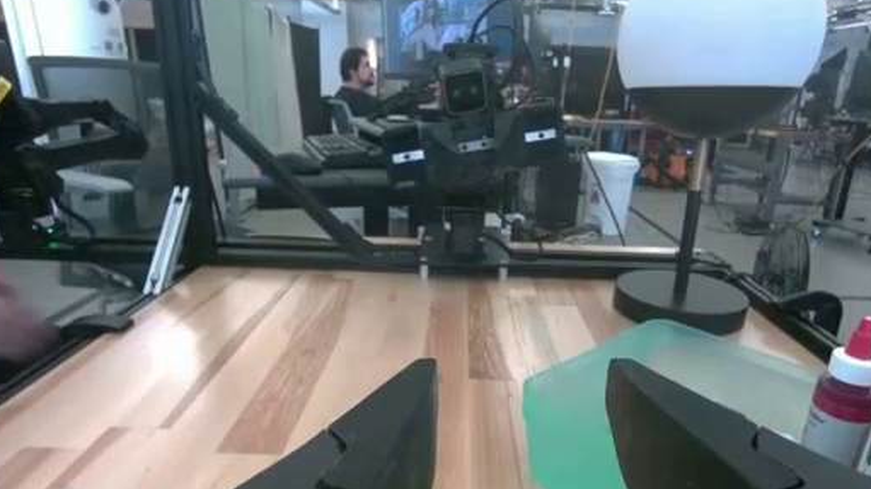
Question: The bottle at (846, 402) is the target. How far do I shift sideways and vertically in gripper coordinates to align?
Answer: Right by 0.222 m and down by 0.132 m.

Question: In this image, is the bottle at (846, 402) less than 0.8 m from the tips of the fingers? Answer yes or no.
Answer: Yes.

